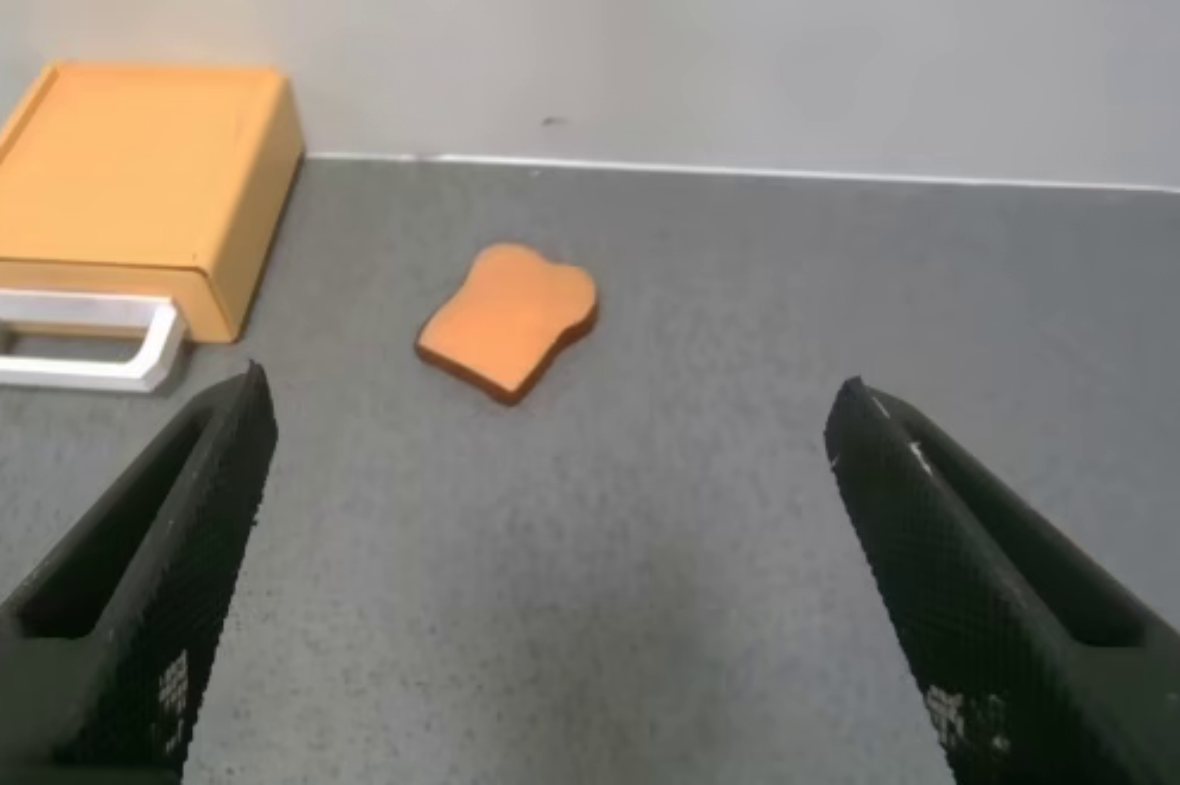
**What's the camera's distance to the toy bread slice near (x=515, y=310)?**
Approx. 525 mm

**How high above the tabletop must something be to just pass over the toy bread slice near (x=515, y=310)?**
Approx. 23 mm

